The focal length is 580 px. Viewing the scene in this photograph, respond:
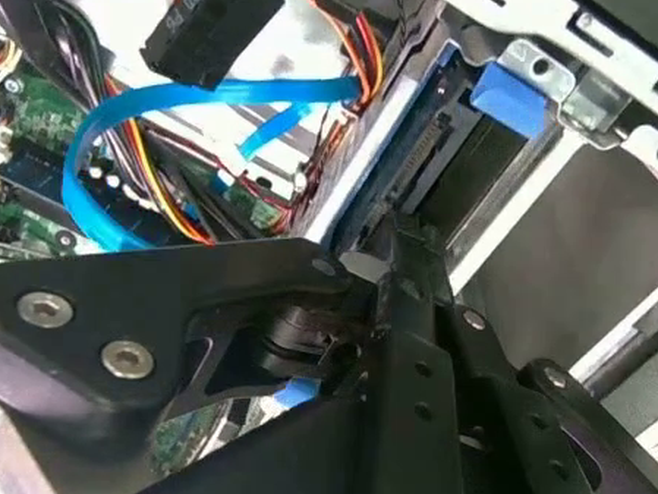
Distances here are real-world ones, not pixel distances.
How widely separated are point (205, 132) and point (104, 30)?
6.5cm

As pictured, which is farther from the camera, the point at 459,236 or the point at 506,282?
the point at 506,282

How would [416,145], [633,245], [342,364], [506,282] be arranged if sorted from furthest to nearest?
[506,282] → [633,245] → [416,145] → [342,364]

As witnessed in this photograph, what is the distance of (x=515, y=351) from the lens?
225 millimetres

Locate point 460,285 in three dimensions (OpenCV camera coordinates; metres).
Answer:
(0.036, 0.010, 0.157)

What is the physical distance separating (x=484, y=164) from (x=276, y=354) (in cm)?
7.1

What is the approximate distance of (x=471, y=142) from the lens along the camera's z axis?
0.14m

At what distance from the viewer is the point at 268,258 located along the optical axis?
0.351 feet

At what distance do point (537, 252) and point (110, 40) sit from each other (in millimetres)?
224

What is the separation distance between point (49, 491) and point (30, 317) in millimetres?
20

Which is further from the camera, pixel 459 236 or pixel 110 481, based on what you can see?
pixel 459 236

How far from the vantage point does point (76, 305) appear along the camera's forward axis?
0.08 m

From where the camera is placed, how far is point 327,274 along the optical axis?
0.374 ft

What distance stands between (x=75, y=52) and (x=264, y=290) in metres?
0.16

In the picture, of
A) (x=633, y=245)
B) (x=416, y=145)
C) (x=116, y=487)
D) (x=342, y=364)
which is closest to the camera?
(x=116, y=487)

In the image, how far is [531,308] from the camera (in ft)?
0.76

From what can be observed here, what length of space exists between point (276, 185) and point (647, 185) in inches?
7.25

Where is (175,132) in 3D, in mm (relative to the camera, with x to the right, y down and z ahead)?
(-79, -59, 310)

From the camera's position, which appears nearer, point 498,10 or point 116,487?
point 116,487

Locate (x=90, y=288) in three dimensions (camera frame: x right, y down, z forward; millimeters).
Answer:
(-32, 6, 81)

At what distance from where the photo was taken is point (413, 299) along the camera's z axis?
11.4 centimetres

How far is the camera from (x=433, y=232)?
15.0cm

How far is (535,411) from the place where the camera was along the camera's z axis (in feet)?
0.30
